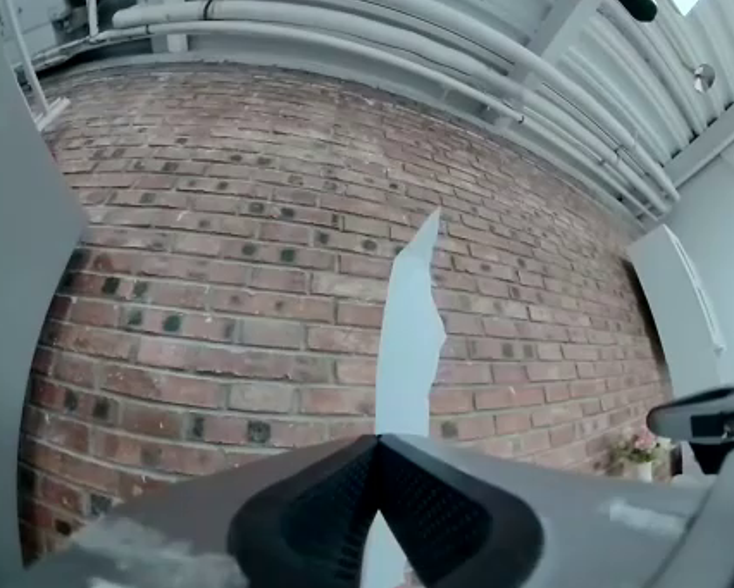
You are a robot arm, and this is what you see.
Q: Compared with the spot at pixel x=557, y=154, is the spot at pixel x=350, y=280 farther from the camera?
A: No.
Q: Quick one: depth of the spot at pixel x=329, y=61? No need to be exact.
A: 96 cm.
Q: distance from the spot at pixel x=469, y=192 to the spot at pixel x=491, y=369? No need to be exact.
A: 61 cm.
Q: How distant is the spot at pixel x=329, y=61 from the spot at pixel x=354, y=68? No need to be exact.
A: 11 cm.
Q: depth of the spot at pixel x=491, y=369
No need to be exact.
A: 56 cm.
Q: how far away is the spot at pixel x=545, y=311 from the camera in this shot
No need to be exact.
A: 70 cm.
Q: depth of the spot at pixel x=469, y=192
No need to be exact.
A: 84 cm.
